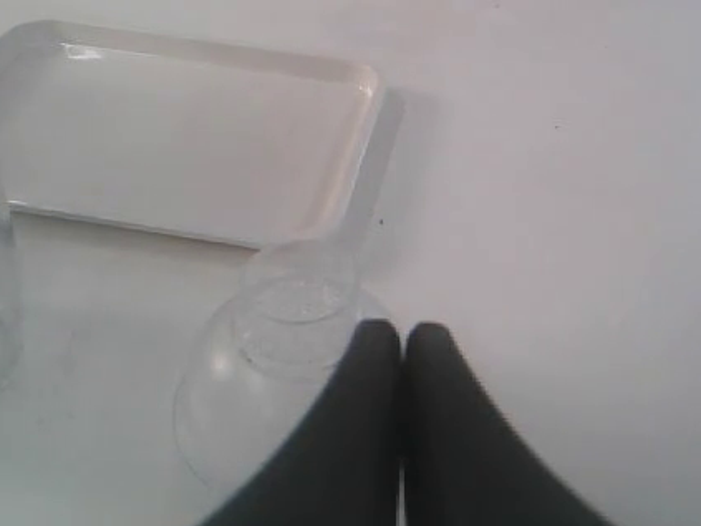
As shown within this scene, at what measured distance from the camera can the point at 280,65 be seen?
20.20 inches

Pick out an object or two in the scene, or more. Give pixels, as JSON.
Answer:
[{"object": "clear domed cap", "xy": [280, 354]}]

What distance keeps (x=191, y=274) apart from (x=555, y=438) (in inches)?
6.87

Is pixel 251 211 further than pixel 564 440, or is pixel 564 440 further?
pixel 251 211

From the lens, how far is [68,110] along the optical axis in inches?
18.76

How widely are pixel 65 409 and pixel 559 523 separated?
0.934ft

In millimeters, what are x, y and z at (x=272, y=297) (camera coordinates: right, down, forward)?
(-26, 11, 277)

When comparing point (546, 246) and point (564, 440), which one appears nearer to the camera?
point (564, 440)

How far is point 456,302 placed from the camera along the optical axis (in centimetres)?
36.7

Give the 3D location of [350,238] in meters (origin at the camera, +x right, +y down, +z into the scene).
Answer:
(0.000, -0.012, 0.398)

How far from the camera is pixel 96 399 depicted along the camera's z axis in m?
0.328

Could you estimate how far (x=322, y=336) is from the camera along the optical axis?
0.268m

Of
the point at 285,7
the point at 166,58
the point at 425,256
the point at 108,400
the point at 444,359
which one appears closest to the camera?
the point at 444,359

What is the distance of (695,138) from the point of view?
0.472 meters

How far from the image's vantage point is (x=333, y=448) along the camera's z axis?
84mm

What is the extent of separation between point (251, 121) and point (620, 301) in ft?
0.753

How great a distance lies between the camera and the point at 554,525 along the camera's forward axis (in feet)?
0.231

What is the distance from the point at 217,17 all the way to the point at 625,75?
287 mm
